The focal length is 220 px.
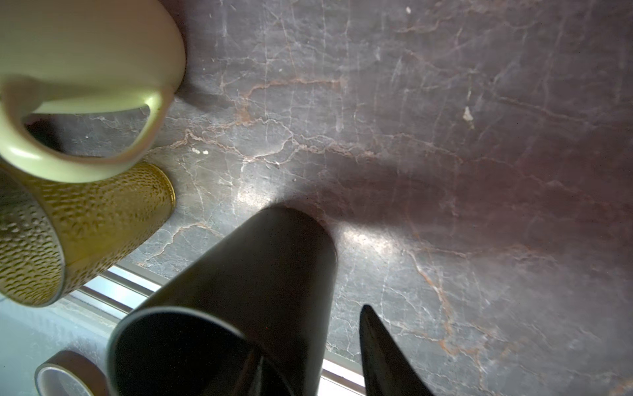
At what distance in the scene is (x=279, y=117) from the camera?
0.146m

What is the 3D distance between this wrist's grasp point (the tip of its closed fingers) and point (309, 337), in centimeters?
1.1

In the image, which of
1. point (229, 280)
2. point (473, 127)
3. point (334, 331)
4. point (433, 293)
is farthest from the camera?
point (334, 331)

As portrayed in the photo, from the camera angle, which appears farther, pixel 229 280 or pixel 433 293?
pixel 433 293

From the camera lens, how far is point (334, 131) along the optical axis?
0.141 m

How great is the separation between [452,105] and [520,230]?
3.21 inches

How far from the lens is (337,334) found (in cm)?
17.7

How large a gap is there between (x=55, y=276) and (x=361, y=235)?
0.534 feet

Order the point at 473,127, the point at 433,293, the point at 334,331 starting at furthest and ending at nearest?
the point at 334,331, the point at 433,293, the point at 473,127

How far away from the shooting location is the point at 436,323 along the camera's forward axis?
15.7 centimetres

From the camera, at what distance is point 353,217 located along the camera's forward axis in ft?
0.498

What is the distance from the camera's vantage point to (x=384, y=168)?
140mm

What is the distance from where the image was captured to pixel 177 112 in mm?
160

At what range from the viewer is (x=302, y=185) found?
15.4cm

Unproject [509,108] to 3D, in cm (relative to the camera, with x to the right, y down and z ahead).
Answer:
(10.7, -4.3, 12.0)

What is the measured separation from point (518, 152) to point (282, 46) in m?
0.149

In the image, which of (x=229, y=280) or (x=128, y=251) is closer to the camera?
(x=229, y=280)

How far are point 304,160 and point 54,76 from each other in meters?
0.116

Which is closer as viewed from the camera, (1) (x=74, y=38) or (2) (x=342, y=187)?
(1) (x=74, y=38)

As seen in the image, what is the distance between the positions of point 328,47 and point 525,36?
0.100m

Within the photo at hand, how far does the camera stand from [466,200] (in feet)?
0.444

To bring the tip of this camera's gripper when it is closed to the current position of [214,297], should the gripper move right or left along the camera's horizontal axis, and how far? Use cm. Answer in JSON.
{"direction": "left", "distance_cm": 3.4}

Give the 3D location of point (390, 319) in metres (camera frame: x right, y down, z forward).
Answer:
(0.057, 0.087, 0.164)

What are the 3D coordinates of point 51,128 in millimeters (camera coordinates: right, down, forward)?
(-219, -51, 186)

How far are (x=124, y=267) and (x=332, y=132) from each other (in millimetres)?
224

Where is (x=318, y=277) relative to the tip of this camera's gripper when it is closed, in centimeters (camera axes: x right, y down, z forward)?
(0.3, -1.1, 1.9)

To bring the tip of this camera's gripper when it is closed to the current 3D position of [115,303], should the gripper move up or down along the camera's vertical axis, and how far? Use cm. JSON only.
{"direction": "down", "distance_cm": 5.2}
